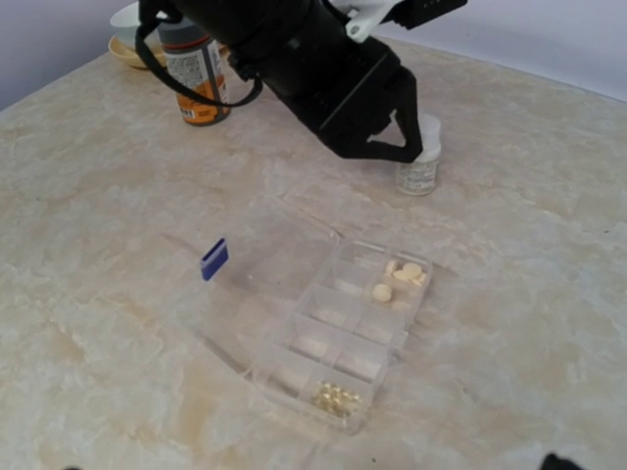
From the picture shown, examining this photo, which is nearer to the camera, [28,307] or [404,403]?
[404,403]

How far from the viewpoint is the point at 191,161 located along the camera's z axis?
18.16 inches

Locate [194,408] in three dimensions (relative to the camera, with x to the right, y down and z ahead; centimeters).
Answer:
(-6.6, 10.1, 27.8)

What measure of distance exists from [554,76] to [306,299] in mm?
427

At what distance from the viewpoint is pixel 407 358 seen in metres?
0.289

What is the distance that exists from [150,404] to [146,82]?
44.9cm

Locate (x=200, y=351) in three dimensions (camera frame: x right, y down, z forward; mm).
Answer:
(-68, 73, 308)

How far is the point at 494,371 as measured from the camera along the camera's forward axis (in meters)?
0.276

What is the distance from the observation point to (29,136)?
0.541m

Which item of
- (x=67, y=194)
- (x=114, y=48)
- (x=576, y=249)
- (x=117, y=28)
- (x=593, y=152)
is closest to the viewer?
(x=576, y=249)

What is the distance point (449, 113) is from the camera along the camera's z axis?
477 mm

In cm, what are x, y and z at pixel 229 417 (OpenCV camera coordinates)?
(-4.5, 10.3, 27.2)

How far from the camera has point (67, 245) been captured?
393mm

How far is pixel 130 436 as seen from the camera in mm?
268

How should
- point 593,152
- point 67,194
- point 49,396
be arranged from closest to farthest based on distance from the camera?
point 49,396, point 593,152, point 67,194

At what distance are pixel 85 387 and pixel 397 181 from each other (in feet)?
0.904

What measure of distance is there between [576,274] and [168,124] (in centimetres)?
41.4

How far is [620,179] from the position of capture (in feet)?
1.257

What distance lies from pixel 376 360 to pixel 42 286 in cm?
26.1

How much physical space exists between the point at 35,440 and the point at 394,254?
0.870 feet

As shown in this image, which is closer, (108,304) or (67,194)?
(108,304)

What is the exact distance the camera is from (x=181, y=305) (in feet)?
1.100

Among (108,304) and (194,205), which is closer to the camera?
(108,304)
